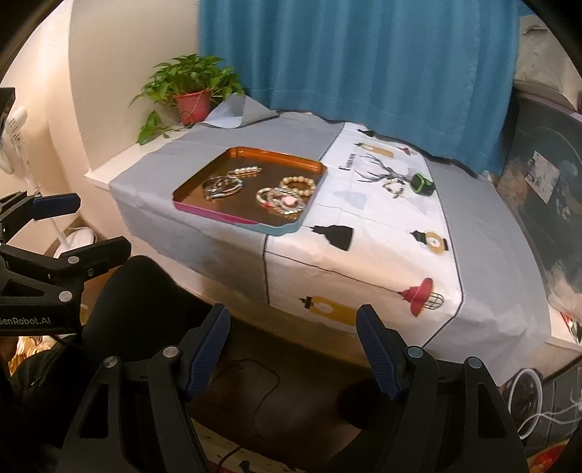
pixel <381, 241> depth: 34 centimeters
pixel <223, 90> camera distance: 62 centimeters
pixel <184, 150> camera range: 56 centimeters
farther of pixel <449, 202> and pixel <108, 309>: pixel <449, 202>
